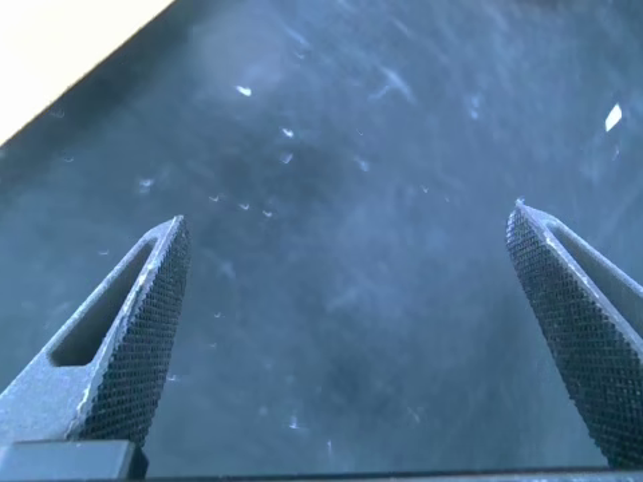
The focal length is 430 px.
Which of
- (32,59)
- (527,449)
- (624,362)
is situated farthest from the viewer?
(527,449)

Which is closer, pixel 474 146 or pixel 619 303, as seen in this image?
pixel 619 303

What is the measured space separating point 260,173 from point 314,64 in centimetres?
8.0

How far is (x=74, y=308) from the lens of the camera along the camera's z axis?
0.729ft

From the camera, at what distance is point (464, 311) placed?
10.47 inches

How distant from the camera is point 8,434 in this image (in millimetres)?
64

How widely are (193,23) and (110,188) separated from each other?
4.45 inches

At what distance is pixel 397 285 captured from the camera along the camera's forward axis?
0.260 m

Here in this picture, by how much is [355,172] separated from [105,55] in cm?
16.0

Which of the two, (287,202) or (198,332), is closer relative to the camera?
(198,332)

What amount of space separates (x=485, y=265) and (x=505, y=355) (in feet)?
0.184

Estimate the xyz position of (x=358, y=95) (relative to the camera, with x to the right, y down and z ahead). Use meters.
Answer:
(0.023, -0.092, 0.275)

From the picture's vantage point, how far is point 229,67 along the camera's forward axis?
0.855 feet

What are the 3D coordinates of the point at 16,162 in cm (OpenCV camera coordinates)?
(-16.4, -4.2, 22.7)

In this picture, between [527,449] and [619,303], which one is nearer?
[619,303]

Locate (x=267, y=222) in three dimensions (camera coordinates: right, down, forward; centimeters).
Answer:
(-3.1, -1.0, 25.0)

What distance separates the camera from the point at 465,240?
0.274 m

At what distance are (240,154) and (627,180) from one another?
271 millimetres

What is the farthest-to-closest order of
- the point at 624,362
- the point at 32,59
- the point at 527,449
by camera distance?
the point at 527,449 > the point at 32,59 > the point at 624,362

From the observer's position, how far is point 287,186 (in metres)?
0.256

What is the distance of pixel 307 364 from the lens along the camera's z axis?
0.793 ft

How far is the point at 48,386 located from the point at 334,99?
236 mm

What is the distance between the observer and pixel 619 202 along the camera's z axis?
0.996 ft
